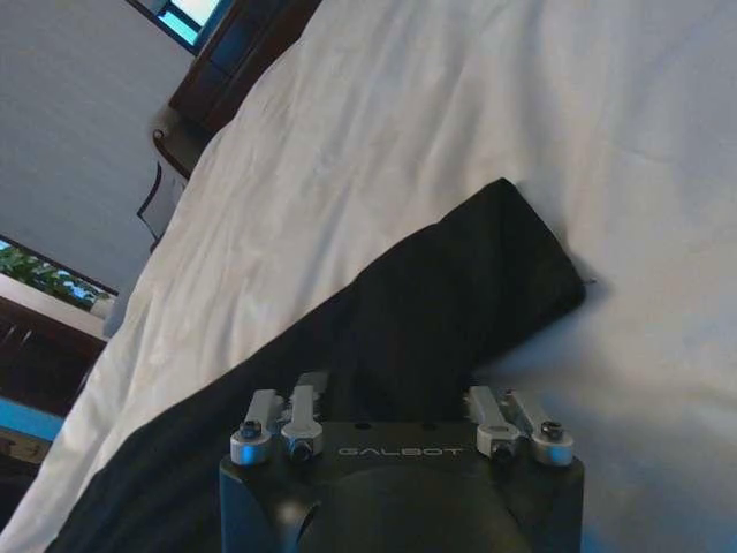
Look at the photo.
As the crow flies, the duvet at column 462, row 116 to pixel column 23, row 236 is four hundred sixty-three centimetres.
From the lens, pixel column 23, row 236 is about three hundred eighty-four centimetres away.
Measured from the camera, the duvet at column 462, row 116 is thirty-two centimetres away.
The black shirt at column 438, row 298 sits twenty-two centimetres from the camera.
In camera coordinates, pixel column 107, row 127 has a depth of three hundred thirty-five centimetres.
